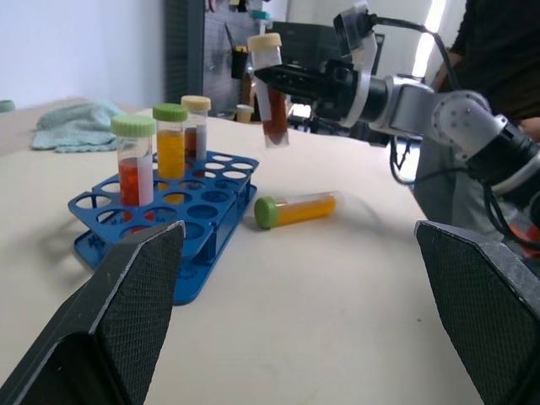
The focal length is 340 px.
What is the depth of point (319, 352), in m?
0.23
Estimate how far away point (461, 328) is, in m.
0.08
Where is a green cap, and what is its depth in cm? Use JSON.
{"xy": [126, 126], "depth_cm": 26.0}
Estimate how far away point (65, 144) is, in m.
0.52
